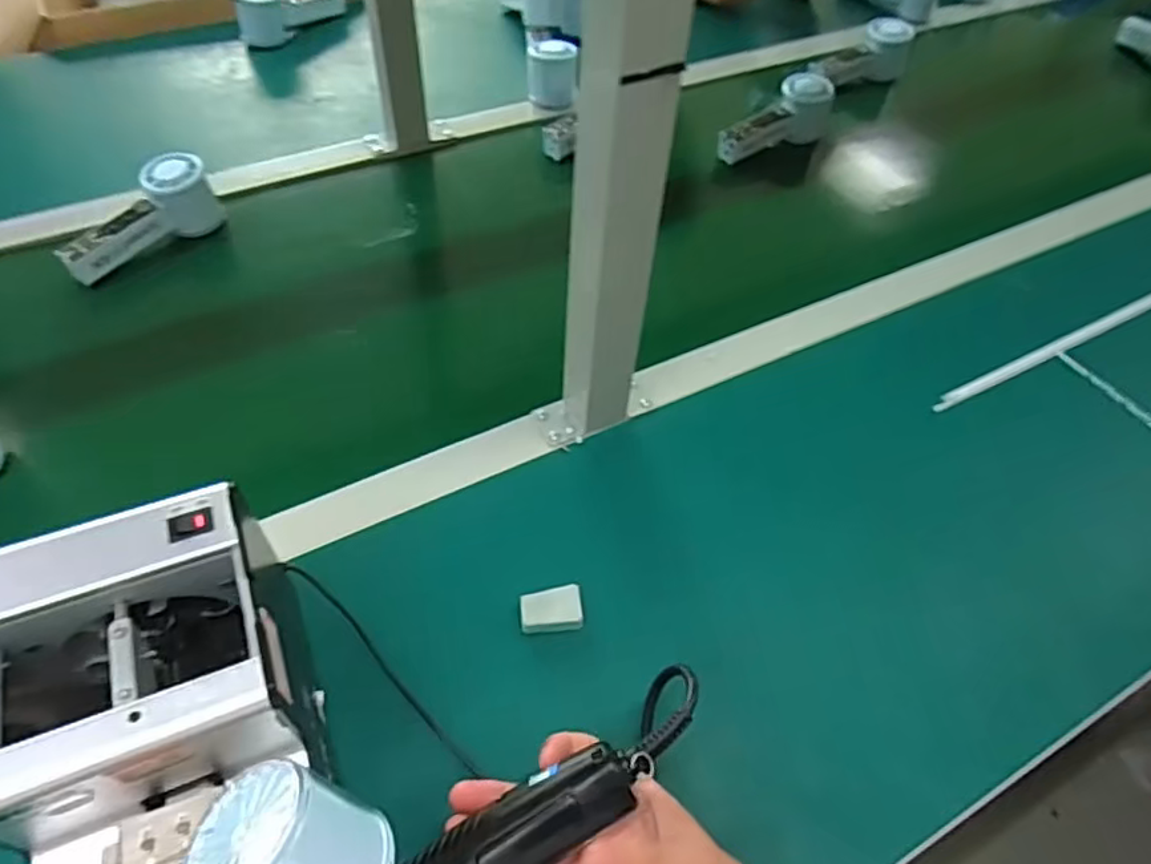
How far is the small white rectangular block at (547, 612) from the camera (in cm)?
49.5
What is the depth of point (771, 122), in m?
0.843
